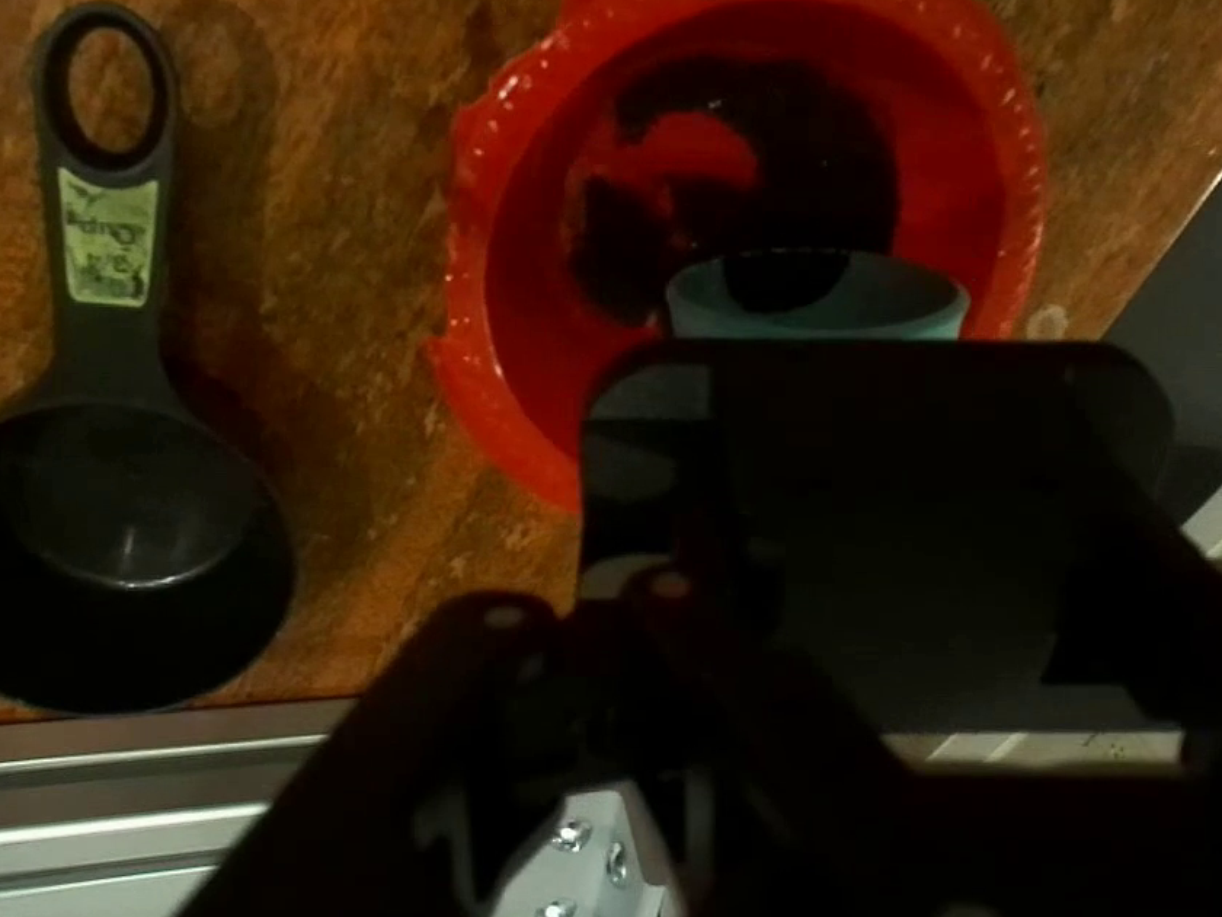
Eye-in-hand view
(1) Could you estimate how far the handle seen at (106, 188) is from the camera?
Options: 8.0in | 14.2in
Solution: 8.0in
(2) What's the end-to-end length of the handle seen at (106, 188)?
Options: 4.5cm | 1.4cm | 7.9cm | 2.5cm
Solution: 7.9cm
